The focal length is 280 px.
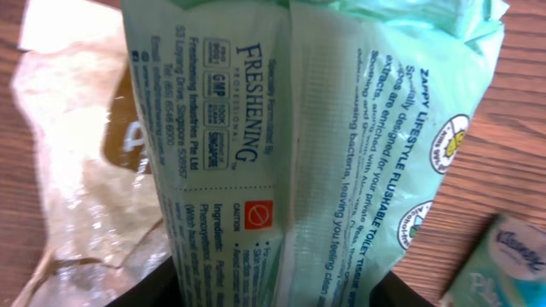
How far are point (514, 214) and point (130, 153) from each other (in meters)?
0.227

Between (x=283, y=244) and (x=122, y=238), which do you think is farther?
(x=122, y=238)

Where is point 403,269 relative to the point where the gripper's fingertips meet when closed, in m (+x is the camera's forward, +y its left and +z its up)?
(0.081, -0.084, -0.040)

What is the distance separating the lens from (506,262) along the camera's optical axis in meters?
0.146

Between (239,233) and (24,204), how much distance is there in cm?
15.7

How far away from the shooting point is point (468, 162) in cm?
15.7

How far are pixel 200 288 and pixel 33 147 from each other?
0.137 m

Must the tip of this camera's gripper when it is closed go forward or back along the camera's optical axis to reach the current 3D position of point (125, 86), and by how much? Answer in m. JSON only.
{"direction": "forward", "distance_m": 0.040}

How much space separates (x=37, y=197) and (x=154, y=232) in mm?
65

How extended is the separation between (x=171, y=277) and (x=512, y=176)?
19.1 cm

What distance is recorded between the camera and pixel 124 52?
13.1 centimetres

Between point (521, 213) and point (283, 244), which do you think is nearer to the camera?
point (283, 244)

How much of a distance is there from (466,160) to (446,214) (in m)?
0.034

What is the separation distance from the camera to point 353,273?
64 millimetres

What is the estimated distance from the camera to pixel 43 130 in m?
0.139

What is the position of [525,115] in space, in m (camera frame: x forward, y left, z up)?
(0.150, -0.138, 0.021)

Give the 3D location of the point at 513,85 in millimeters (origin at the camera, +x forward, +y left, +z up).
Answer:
(145, -127, 36)

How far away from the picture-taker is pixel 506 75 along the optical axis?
0.471 ft

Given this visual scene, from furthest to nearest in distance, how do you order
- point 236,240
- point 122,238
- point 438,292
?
point 438,292
point 122,238
point 236,240

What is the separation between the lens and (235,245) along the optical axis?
6.1 cm

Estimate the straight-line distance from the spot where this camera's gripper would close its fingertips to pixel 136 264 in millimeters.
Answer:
107

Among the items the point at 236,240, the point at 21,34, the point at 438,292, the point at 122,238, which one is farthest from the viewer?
the point at 438,292

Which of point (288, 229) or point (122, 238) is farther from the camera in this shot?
point (122, 238)

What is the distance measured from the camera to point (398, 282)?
65 mm

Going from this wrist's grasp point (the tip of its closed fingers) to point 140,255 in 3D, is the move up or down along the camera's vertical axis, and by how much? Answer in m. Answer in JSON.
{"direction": "down", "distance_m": 0.025}

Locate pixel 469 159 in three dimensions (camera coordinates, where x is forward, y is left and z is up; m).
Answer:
(0.156, -0.111, -0.003)

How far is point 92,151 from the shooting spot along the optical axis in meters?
0.143
